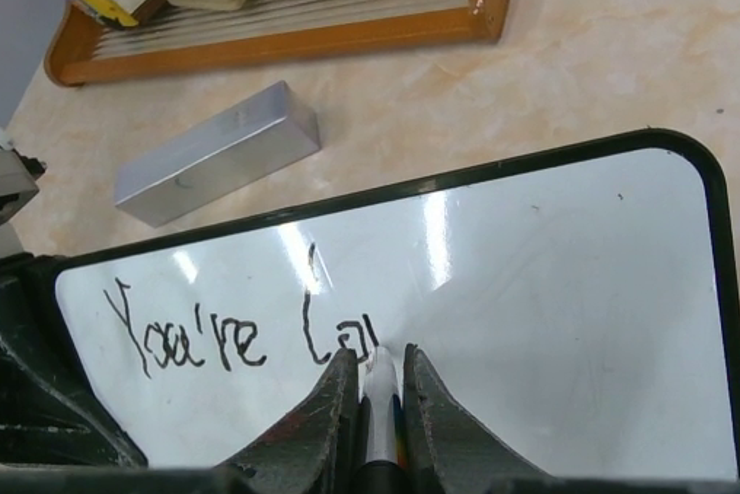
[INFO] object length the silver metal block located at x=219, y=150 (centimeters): 17.4
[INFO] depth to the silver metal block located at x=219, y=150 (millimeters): 415
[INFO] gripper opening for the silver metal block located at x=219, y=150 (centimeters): 5.6
